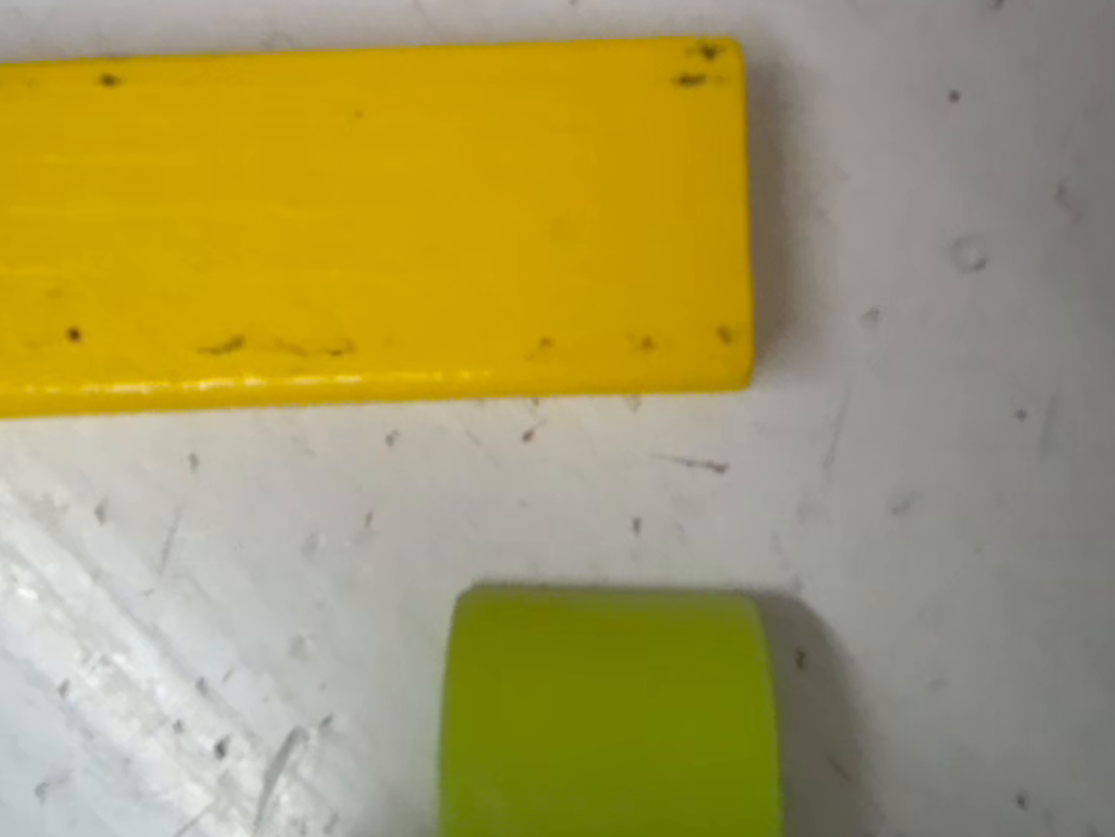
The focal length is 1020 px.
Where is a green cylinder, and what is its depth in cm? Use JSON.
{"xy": [614, 730], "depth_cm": 8.9}
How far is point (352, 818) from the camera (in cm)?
10.4
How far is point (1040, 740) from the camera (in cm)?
10.4
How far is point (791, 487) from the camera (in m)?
0.10
